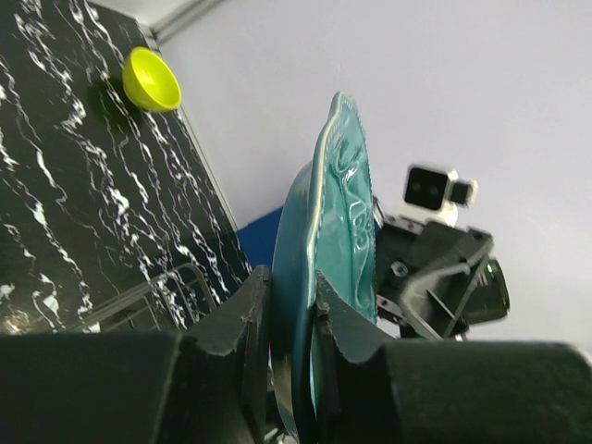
Camera distance of the spot at (134, 285)? Use inches.

20.5 inches

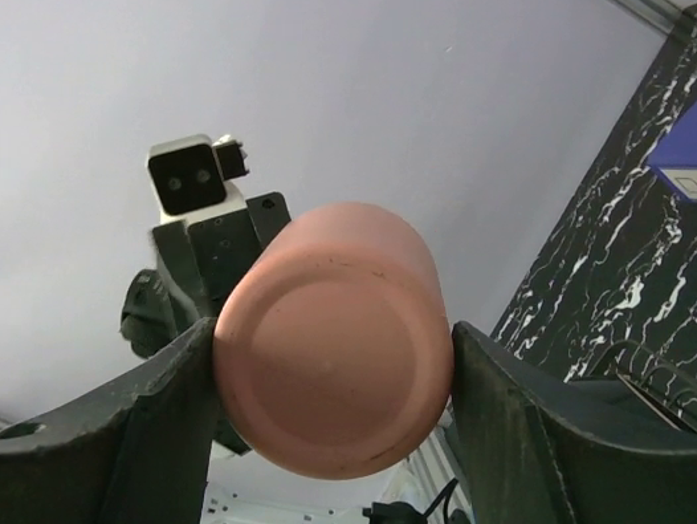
Camera distance of the spot at (341, 426)? Use inches.

5.0 inches

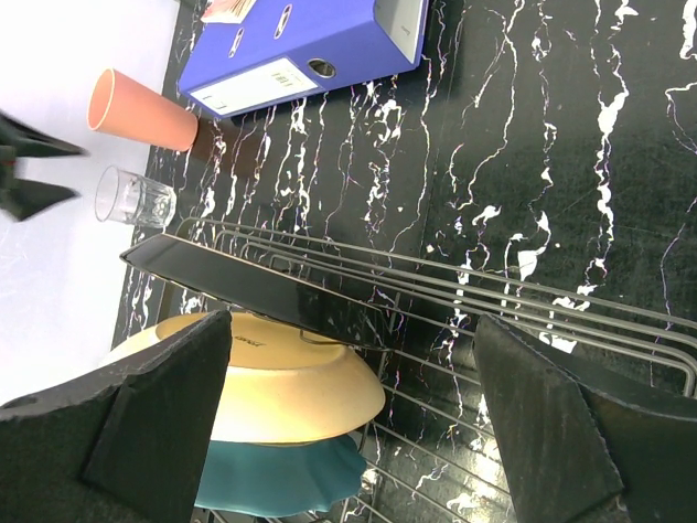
Camera distance of the spot at (398, 86)? Use inches.

15.8 inches

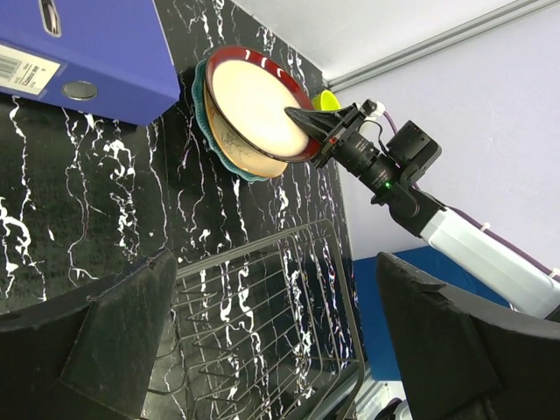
Camera distance of the spot at (542, 188)? Use inches.

27.2 inches

